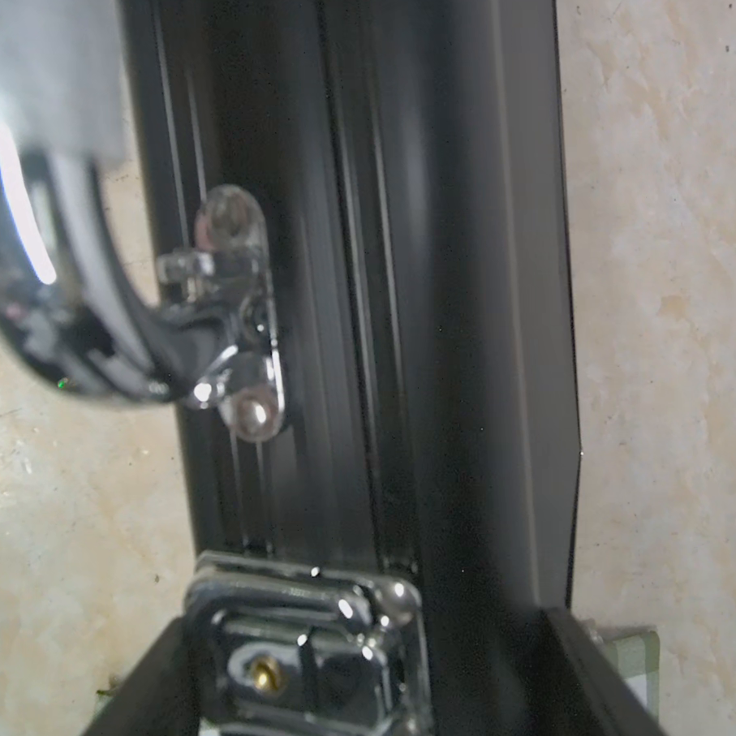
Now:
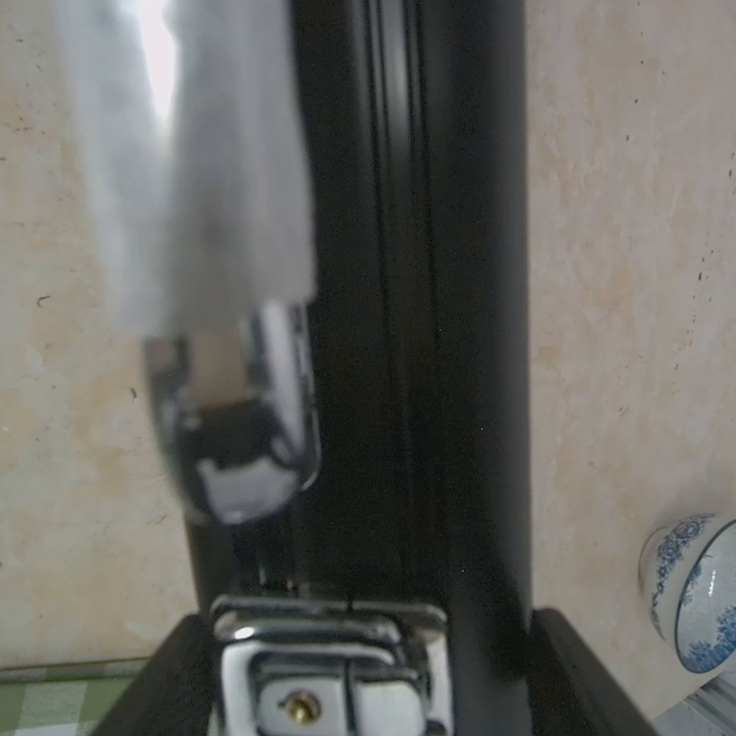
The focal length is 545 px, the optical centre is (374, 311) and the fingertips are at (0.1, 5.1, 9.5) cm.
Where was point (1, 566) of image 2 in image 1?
[159, 579]
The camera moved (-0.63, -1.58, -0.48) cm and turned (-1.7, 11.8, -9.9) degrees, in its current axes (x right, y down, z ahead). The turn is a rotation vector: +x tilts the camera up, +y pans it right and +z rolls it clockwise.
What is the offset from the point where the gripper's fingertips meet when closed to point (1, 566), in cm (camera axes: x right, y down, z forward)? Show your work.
In image 1: (159, 579)
Lens distortion: small, but non-square pixels can throw off triangulation
Depth by eye ≈ 23.2 cm
Right of the camera ≈ -15.9 cm
Down from the camera ≈ 10.1 cm
Offset = (right, down, depth) − fingertips = (-15.9, 10.1, 23.2) − (0.1, 5.1, 9.5) = (-16.0, 5.0, 13.7) cm
Would the fingertips close on that exact spot? no
